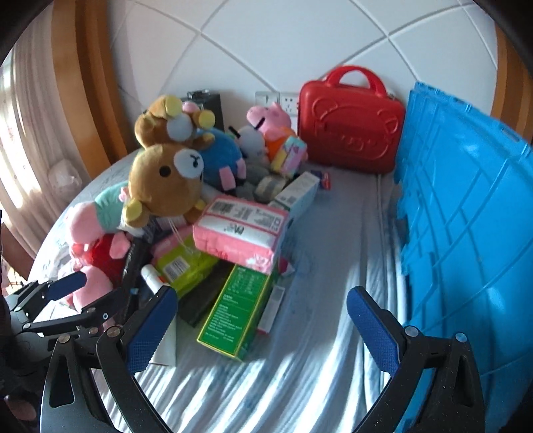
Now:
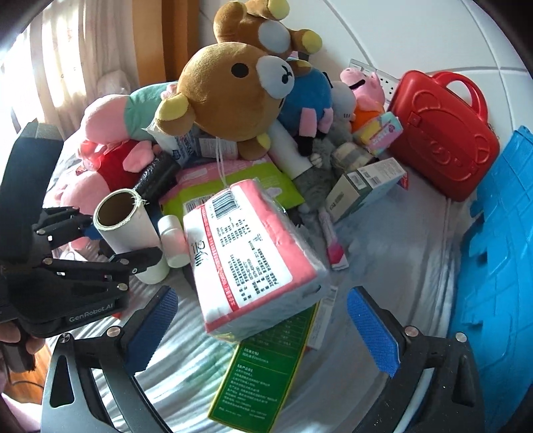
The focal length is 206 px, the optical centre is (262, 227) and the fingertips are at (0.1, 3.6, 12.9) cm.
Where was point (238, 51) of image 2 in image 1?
[159, 157]
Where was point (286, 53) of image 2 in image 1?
[192, 136]
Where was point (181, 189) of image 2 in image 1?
[157, 260]
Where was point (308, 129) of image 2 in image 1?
[228, 183]
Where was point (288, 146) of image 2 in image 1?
[220, 200]
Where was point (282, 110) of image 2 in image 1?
[206, 176]
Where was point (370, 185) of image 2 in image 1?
[288, 205]
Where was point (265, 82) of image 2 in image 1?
[183, 173]
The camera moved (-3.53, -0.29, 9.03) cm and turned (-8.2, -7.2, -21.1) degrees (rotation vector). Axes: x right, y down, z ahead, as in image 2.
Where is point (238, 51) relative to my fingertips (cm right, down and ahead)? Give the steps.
Same point in image 1: (159, 157)
Lens distortion: too large to triangulate
Estimated depth ≈ 13.1 cm
Right of the camera ≈ -2.1 cm
Down from the camera ≈ -15.5 cm
Offset = (right, down, depth) - fingertips = (-2.1, -15.5, 13.1) - (0.1, 3.6, 12.9) = (-2.2, -19.1, 0.2) cm
Would closing now pinch that exact spot? no
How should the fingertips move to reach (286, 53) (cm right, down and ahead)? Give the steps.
Same point in image 1: (192, 136)
Lens distortion: too large to triangulate
Estimated depth ≈ 16.7 cm
Right of the camera ≈ 2.7 cm
Down from the camera ≈ -19.3 cm
Offset = (right, down, depth) - fingertips = (2.7, -19.3, 16.7) - (0.1, 3.6, 12.9) = (2.6, -22.9, 3.8) cm
Would closing now pinch that exact spot? no
